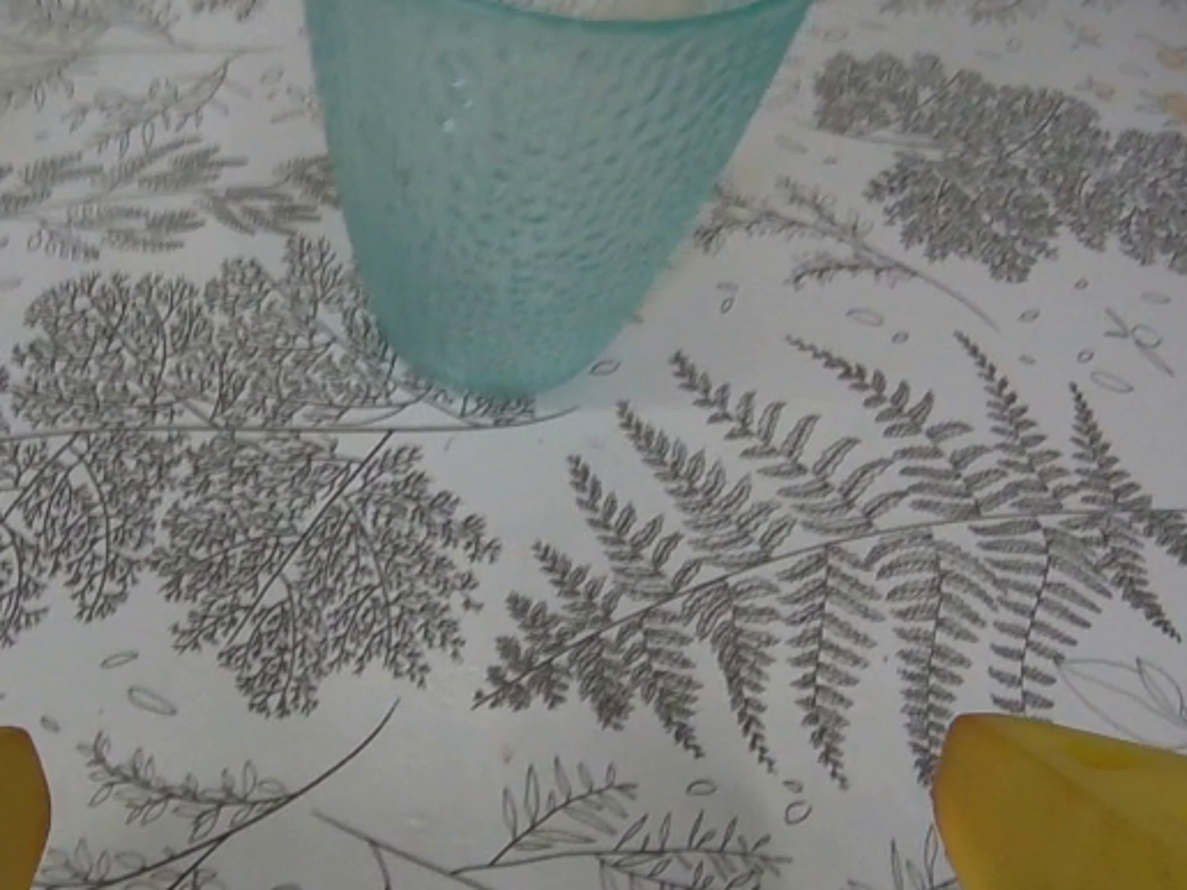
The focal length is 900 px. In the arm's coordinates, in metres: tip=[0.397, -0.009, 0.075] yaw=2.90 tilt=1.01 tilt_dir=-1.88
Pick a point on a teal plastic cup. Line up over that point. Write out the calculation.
Teal plastic cup: at (556, 104)
Where the gripper would land: (448, 851)
Offset right in the image ~ 0.007 m
Offset up in the image ~ 0.074 m
Image right, in the arm's axes = (cos(yaw), sin(yaw)) = (cos(2.90), sin(2.90)) = (-0.971, 0.239)
Image up, in the arm's axes = (-sin(yaw), cos(yaw)) = (-0.239, -0.971)
Move = offset right * image right + offset up * image up = 0.007 * (-0.971, 0.239) + 0.074 * (-0.239, -0.971) = (-0.024, -0.070) m
New position = tip + move = (0.397, -0.009) + (-0.024, -0.070) = (0.373, -0.079) m
Distance to move = sqrt((-0.024)**2 + (-0.070)**2) = 0.074 m
Lined up already (within 0.02 m)? 0.074 >= 0.02, so no
